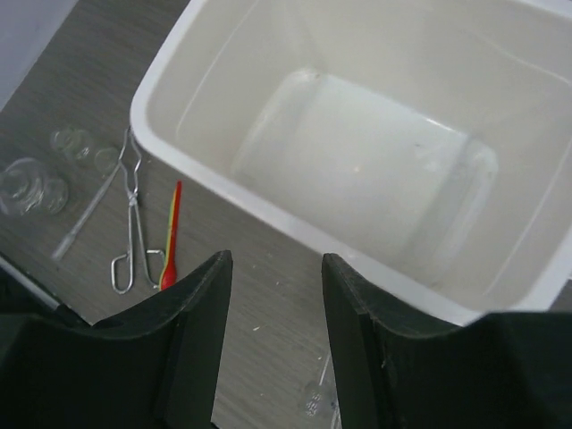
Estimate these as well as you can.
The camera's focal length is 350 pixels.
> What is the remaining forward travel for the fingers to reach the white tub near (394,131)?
approximately 0.269 metres
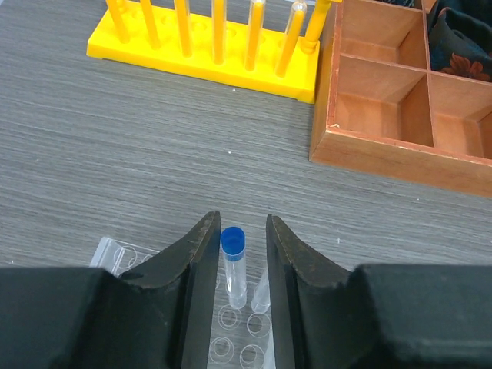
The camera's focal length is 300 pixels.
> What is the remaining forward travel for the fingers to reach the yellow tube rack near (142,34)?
approximately 0.230 metres
